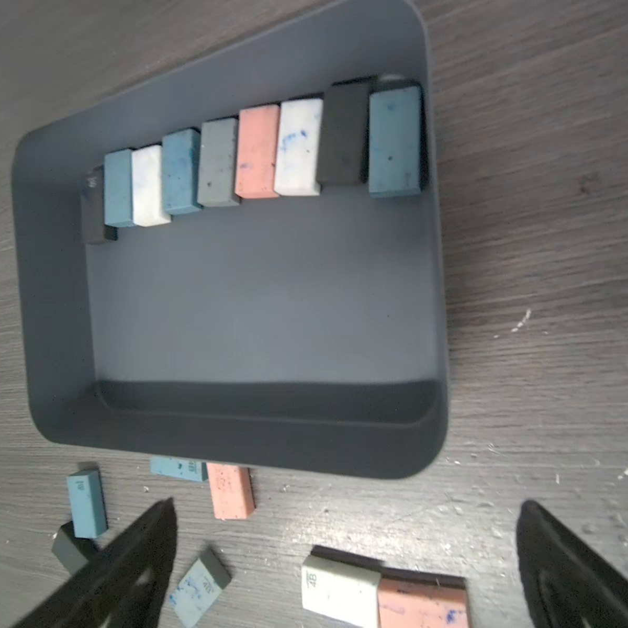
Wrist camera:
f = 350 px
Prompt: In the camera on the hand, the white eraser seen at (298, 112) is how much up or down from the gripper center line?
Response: 95 mm up

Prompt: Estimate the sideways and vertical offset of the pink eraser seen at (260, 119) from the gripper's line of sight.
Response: 55 mm to the left, then 92 mm up

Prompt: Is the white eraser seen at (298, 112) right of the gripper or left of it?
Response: left

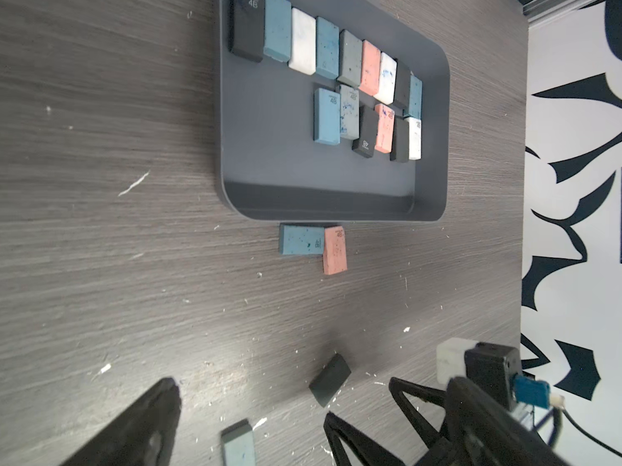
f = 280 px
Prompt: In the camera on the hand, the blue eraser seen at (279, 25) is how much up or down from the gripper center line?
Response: 132 mm up

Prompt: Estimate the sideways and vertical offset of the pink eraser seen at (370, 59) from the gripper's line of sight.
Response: 67 mm to the right, then 113 mm up

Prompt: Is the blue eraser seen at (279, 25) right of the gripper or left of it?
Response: left

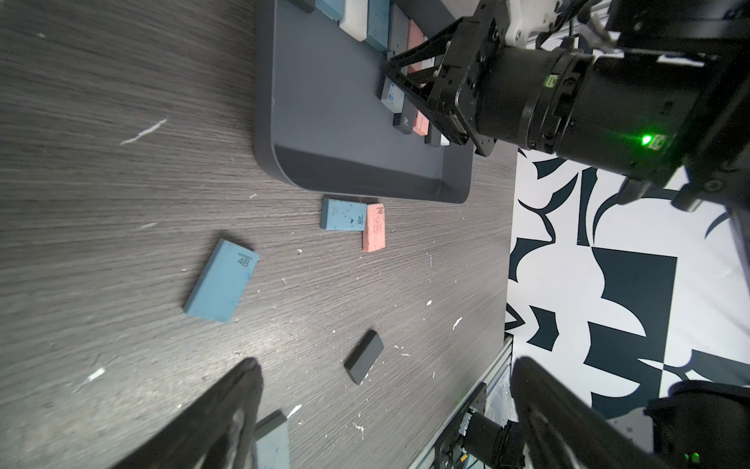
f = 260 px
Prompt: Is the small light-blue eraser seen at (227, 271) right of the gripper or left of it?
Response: left

